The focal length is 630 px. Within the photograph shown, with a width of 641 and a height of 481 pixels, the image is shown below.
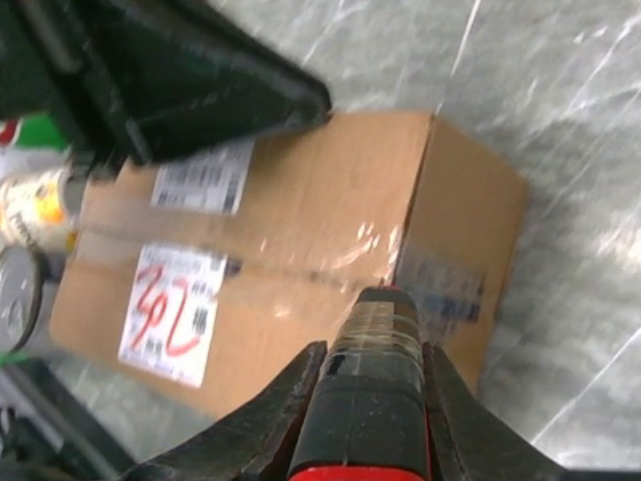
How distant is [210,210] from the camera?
0.320m

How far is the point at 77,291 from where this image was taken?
0.394 meters

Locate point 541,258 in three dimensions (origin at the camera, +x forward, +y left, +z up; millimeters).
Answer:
(299, -108, -8)

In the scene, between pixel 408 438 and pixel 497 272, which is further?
pixel 497 272

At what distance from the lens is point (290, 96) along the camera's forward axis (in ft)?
0.890

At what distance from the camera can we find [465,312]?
282mm

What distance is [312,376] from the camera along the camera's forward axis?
123 mm

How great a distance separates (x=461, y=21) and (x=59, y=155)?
41.3cm

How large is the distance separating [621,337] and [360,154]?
14.1 centimetres

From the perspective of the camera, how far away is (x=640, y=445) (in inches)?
9.83

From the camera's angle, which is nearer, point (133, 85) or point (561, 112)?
point (133, 85)

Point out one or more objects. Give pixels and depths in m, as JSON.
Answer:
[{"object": "cutter", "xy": [355, 438], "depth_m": 0.086}]

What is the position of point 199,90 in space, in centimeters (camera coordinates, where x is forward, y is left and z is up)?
(26.7, 4.8, 6.1)

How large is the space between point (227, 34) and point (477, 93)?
0.145 meters

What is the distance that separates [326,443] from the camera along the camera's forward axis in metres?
0.085

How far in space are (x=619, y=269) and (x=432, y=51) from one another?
0.173 meters

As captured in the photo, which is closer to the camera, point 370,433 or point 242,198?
point 370,433

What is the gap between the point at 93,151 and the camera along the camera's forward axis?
0.268m
